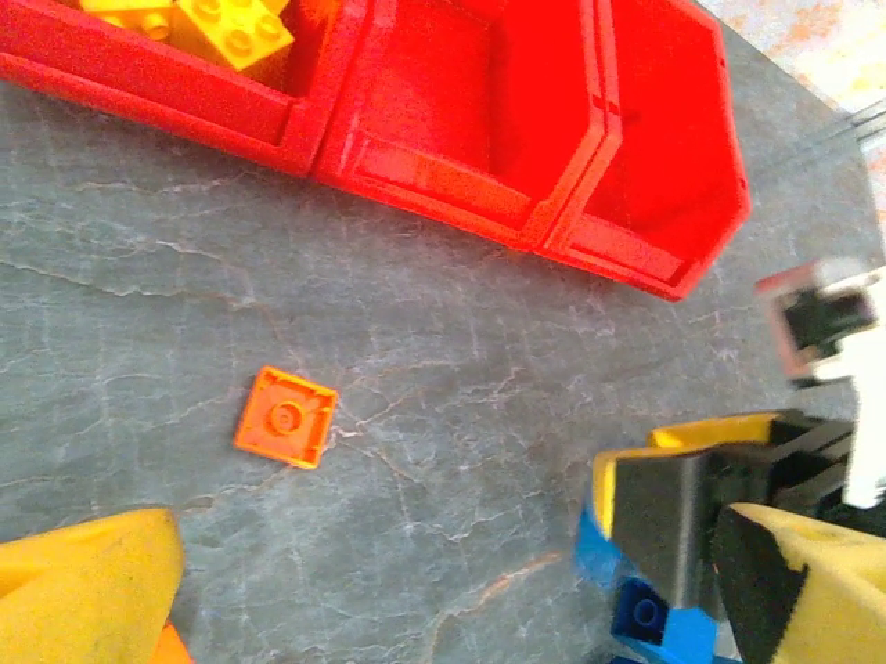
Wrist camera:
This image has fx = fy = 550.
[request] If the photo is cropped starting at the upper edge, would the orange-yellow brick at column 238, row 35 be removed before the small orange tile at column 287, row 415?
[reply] Yes.
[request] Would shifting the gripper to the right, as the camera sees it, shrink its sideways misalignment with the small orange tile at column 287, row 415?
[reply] No.
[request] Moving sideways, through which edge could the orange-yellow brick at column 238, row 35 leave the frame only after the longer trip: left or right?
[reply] Right.
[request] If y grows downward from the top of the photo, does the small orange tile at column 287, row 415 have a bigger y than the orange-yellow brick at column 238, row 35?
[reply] Yes.
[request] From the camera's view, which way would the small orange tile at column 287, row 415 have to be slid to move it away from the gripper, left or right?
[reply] Left.
